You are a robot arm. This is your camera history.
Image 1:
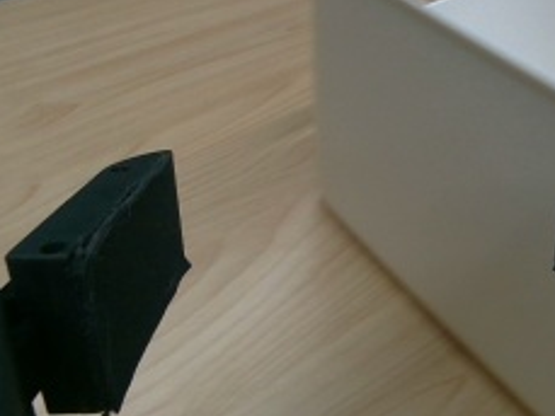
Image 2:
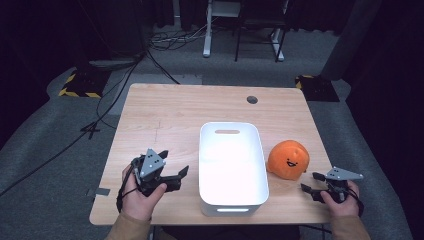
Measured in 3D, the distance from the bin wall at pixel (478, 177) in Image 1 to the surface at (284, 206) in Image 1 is 142 mm.
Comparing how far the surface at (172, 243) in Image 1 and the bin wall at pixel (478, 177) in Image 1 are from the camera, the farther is the bin wall at pixel (478, 177) in Image 1.
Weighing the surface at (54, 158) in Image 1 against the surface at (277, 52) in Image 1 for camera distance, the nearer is the surface at (54, 158) in Image 1.
